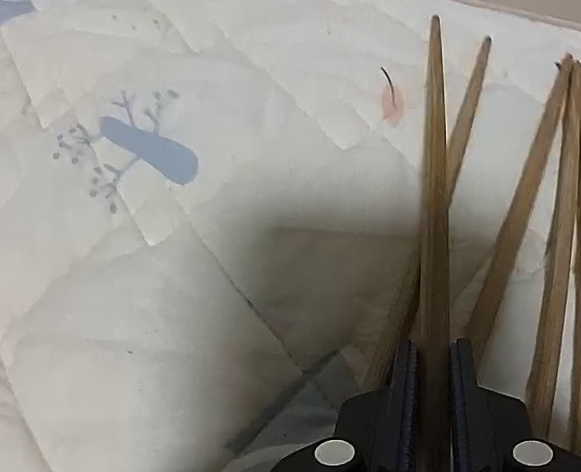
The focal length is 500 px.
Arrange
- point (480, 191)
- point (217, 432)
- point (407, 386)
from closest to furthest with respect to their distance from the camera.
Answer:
point (407, 386) < point (217, 432) < point (480, 191)

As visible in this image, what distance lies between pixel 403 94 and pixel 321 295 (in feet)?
0.313

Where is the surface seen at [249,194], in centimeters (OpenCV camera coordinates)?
(-1.3, -1.3, 16.5)

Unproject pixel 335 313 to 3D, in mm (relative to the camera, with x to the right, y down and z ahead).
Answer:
(13, 22, 143)

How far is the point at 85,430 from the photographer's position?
0.404ft

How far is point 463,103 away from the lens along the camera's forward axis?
0.193 m

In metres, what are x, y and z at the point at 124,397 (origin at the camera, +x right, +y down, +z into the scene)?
(-0.047, 0.043, 0.128)

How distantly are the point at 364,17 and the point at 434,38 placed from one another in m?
0.035

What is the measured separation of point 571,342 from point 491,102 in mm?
108

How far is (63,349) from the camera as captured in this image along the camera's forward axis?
0.135m

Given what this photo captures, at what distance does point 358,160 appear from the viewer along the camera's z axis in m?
0.174

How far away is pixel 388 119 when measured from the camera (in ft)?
0.610

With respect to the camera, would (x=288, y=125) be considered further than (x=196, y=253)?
Yes

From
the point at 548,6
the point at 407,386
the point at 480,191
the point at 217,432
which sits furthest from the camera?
the point at 548,6

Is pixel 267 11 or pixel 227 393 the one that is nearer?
pixel 227 393

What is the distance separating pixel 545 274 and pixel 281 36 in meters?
0.148

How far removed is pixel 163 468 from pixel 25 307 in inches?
2.56

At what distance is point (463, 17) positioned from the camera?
0.753ft

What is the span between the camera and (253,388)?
0.131 meters

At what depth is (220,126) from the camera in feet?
0.594

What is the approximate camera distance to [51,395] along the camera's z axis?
0.419ft

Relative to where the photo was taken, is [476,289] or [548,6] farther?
[548,6]

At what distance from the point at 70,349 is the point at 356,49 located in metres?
0.163
